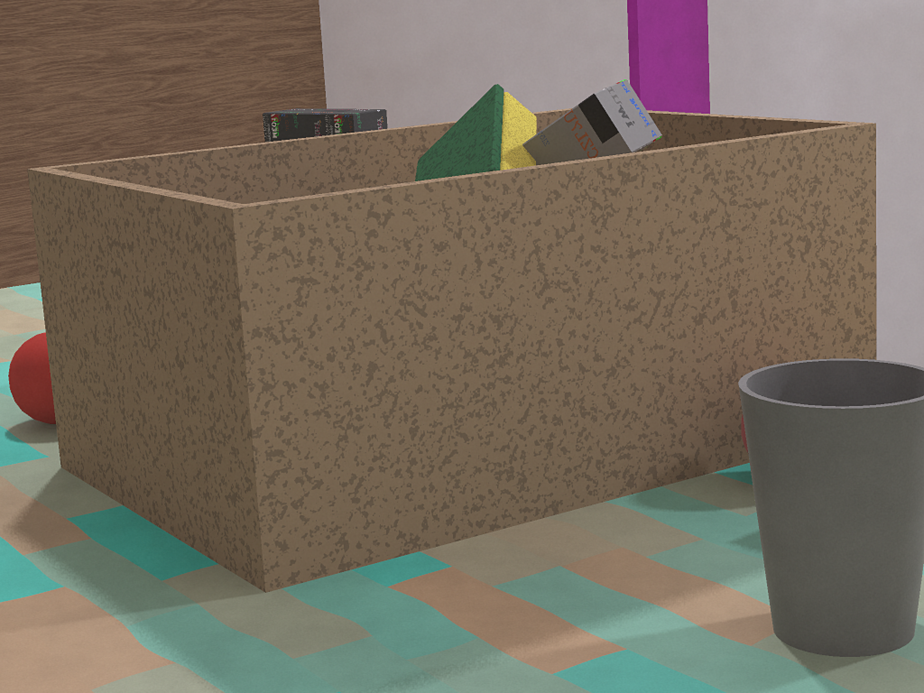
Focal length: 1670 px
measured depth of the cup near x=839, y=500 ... 610 millimetres
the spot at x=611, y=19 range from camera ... 4533 millimetres
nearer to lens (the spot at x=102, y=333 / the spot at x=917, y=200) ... the spot at x=102, y=333
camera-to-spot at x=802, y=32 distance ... 4208 millimetres
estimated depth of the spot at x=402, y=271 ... 745 millimetres
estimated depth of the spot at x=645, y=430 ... 838 millimetres
